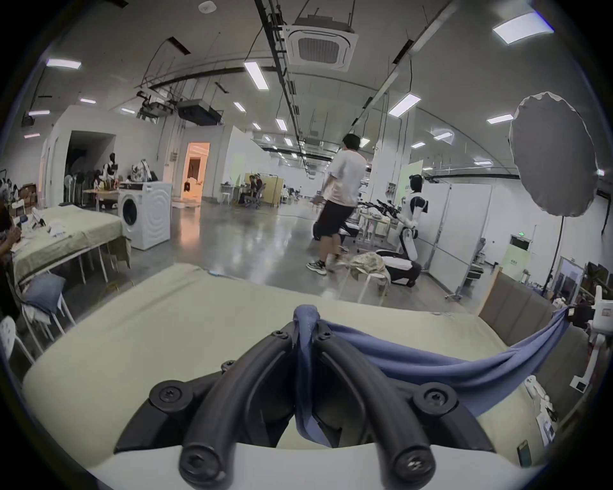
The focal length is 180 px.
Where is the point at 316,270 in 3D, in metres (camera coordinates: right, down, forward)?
(0.125, 0.324, 2.379)

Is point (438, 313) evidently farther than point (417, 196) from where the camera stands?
No

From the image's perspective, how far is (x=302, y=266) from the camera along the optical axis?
2.462 metres

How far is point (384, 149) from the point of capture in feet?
16.453

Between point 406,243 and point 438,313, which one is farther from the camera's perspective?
point 406,243

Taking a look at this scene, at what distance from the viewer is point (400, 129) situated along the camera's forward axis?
4684 millimetres

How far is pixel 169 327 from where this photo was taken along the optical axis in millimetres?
439

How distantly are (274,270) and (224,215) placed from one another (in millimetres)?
3289

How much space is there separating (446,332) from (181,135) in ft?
28.258

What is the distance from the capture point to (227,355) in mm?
424

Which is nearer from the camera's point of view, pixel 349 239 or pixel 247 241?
pixel 247 241

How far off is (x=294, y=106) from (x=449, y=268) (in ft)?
28.019

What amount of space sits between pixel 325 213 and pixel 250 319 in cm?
172.8

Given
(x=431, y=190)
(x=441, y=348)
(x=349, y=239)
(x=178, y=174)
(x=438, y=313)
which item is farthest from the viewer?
(x=178, y=174)

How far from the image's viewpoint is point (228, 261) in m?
2.133

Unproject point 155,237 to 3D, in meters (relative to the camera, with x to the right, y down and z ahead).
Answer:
(-1.960, -0.108, 1.809)

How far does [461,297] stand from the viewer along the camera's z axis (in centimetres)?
208.0

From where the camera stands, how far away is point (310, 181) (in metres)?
7.711

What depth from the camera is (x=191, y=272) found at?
0.785 metres

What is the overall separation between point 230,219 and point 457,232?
4.860 metres

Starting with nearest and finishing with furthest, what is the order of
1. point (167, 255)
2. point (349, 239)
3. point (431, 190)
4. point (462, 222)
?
point (167, 255), point (462, 222), point (431, 190), point (349, 239)

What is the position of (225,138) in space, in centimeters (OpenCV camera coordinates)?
(-301.2, -395.8, 552.0)

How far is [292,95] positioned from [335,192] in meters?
6.776
